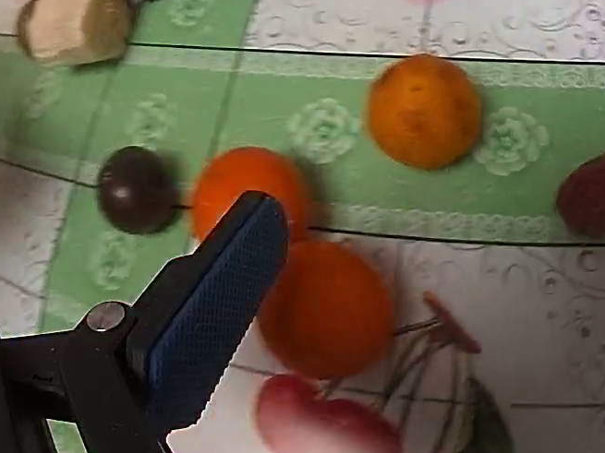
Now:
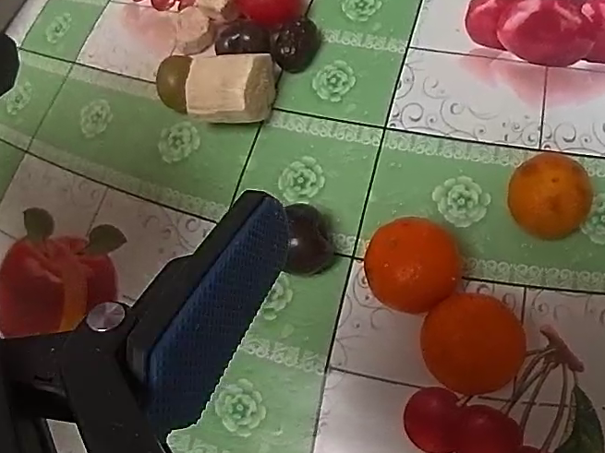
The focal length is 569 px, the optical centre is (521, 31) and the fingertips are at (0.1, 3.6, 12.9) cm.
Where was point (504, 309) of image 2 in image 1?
[370, 268]
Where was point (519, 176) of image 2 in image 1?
[378, 88]
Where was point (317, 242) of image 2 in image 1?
[146, 191]
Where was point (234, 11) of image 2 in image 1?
out of view
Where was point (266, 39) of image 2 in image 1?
out of view
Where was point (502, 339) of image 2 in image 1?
[368, 309]
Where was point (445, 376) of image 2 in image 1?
[296, 360]
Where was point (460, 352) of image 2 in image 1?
[313, 326]
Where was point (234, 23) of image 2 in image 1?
out of view
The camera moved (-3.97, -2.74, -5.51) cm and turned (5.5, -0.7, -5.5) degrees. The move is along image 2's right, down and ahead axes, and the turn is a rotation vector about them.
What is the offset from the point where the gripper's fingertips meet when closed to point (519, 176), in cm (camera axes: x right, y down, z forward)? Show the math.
Match in image 1: (378, 88)
Lens distortion: small
Without the rotation = (378, 88) rotated by (-5.5, 0.7, 5.5) degrees = (376, 130)
Shift in x = 376 − 519 = -143 px
Pixels from centre = 376 − 521 = -145 px
Depth = (focal length × move right − pixels from centre × move ahead) ÷ shift = (569 × (-3.97) − (-145) × (-5.51)) ÷ (-143) = (-2258.93 − 798.95) ÷ (-143) = -3057.88 ÷ (-143) = 21.4 cm
Right of the camera = (x − centre x) × depth ÷ focal length = (519 − 521) × 21.4 ÷ 569 = -0.1 cm
Down from the camera = (y − centre y) × depth ÷ focal length = (176 − 31) × 21.4 ÷ 569 = 5.5 cm
From the fingertips = (right, down, depth) − fingertips = (-0.1, 5.5, 21.4) − (0.1, 3.6, 12.9) = (-0.2, 1.9, 8.5) cm
Would closing now pinch that exact spot? no
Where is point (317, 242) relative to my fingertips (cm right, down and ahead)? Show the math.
Match in image 1: (146, 191)
Lens distortion: too large to triangulate
Estimated depth ≈ 18.9 cm
Right of the camera ≈ -7.5 cm
Down from the camera ≈ 7.7 cm
From the fingertips = (right, down, depth) − fingertips = (-7.5, 7.7, 18.9) − (0.1, 3.6, 12.9) = (-7.6, 4.1, 6.0) cm
Would closing now pinch that exact spot? no
